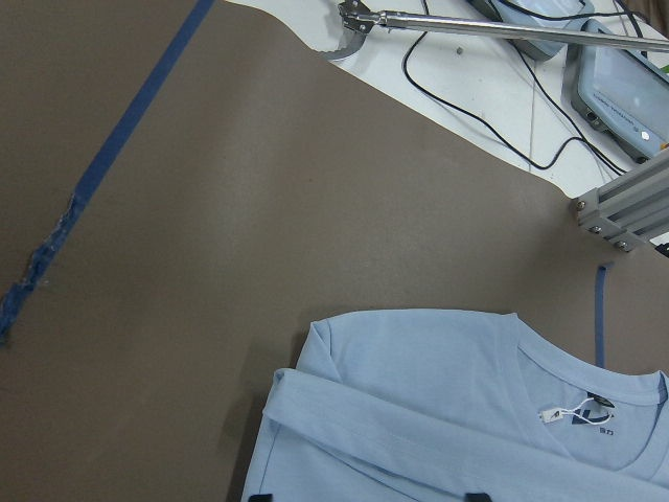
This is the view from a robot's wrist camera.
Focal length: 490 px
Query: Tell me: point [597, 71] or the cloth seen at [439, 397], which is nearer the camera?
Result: Looks like the cloth seen at [439, 397].
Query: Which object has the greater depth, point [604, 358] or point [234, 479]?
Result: The more distant is point [604, 358].
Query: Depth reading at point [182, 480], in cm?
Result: Its depth is about 24.1 centimetres.
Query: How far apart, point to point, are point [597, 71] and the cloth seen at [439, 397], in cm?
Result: Just about 65.5 centimetres.
